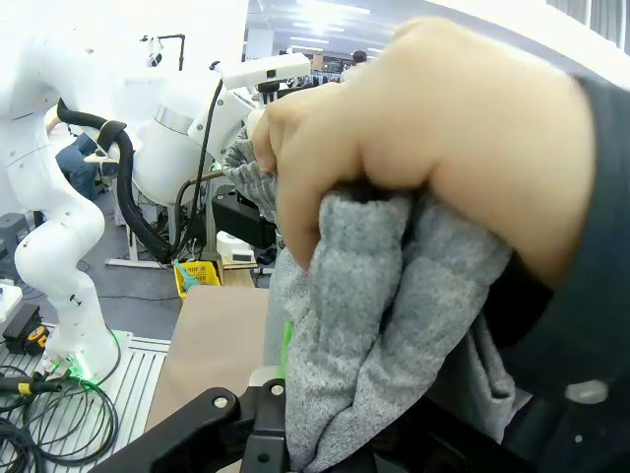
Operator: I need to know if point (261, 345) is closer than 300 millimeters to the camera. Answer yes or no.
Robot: no
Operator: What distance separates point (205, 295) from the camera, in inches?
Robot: I'd say 33.3 inches.
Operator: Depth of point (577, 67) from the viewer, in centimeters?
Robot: Roughly 341.4 centimeters from the viewpoint.
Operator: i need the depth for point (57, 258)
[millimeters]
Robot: 534 millimeters.
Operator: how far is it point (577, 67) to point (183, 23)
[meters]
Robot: The distance is about 4.878 meters.
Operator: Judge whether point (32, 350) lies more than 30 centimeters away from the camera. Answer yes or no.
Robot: yes
